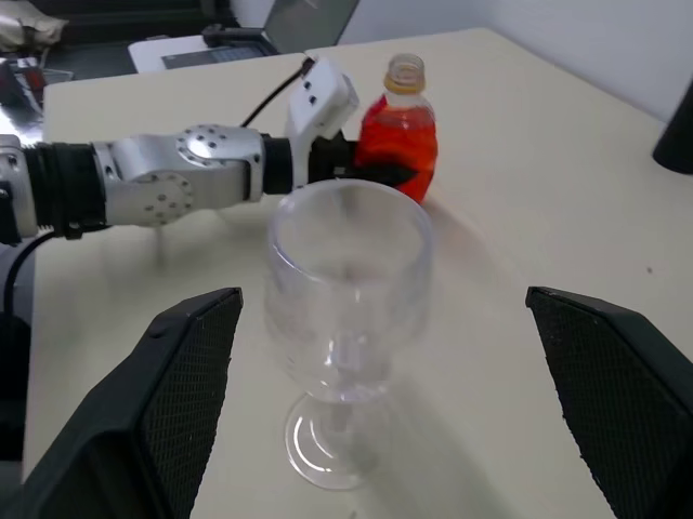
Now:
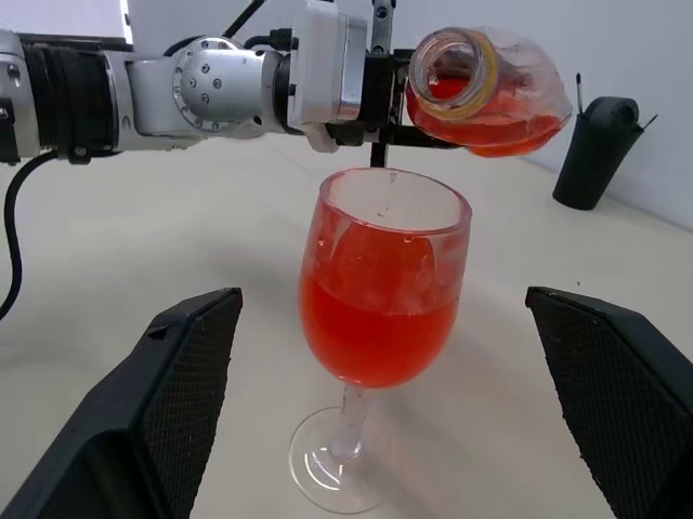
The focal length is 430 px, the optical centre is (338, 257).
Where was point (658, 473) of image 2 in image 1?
on the gripper
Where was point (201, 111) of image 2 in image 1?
moved
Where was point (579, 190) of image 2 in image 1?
[685, 153]
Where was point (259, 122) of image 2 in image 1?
moved
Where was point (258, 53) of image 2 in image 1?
moved
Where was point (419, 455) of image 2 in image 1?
[415, 439]
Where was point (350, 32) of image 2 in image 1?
moved
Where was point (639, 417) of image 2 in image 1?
on the gripper
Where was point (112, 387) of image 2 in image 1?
on the gripper
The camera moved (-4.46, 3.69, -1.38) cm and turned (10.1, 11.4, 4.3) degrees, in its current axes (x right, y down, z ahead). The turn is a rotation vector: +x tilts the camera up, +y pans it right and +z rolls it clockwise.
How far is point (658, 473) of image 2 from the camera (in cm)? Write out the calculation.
Match in image 1: it moves with the camera, so can't triangulate
Depth ≈ 6.2 cm
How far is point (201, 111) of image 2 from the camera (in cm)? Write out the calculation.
Match in image 1: it moved, so can't triangulate
Depth ≈ 26.8 cm
